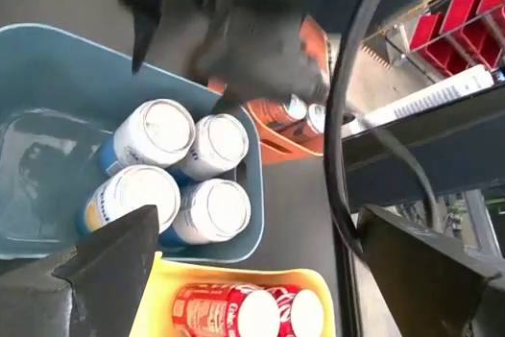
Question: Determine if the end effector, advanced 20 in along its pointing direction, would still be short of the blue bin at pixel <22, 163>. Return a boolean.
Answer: False

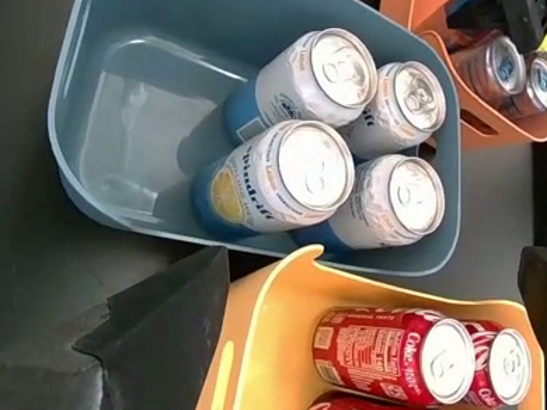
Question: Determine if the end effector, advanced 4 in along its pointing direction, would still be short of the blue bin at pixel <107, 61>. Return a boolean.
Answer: True

